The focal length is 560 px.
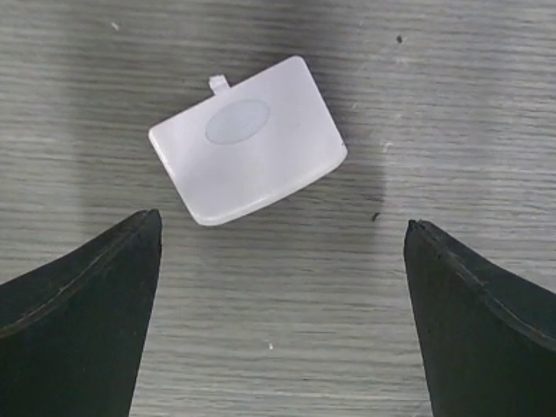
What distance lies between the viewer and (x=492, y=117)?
16.2 cm

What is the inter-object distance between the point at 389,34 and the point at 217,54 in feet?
0.158

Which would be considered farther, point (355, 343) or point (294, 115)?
point (355, 343)

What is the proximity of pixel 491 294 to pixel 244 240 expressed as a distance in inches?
3.65

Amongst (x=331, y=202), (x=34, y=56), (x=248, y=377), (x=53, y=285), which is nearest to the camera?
(x=53, y=285)

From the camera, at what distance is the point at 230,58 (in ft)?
0.498

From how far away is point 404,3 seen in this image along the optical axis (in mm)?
149

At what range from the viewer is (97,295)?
105 mm

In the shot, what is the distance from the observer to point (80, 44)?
148mm

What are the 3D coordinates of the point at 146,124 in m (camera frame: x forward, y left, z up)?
(0.157, 0.037, 0.024)

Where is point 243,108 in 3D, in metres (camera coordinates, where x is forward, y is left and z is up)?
(0.153, 0.010, 0.028)

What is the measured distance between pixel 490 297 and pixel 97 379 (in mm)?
72

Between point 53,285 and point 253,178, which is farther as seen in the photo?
point 253,178

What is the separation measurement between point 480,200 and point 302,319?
0.068 metres

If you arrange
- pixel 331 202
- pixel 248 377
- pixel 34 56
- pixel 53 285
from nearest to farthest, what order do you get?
1. pixel 53 285
2. pixel 34 56
3. pixel 331 202
4. pixel 248 377

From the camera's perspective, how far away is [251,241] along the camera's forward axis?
17.3cm

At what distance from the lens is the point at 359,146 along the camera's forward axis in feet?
0.536

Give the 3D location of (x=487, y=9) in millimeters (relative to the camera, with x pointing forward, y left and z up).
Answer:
(150, -59, 56)

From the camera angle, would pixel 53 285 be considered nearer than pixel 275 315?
Yes

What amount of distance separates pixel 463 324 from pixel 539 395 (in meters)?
0.031

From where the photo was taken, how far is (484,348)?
9.2 centimetres

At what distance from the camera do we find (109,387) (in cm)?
11.5

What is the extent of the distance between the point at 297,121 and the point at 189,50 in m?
0.036
